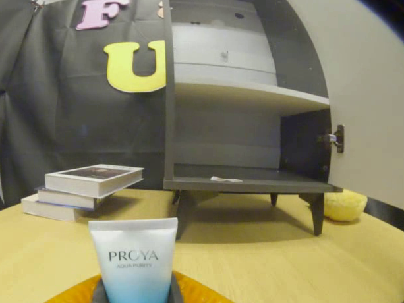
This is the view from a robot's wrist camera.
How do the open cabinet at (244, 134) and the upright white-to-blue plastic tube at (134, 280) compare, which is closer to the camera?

The upright white-to-blue plastic tube

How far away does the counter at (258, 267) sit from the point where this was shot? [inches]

Roughly 12.1 inches

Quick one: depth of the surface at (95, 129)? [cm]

Roughly 82.3 centimeters

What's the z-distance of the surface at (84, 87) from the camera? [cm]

Roughly 82.2 centimeters

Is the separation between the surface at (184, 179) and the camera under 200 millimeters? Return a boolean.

False

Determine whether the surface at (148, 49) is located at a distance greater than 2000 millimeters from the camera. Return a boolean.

False

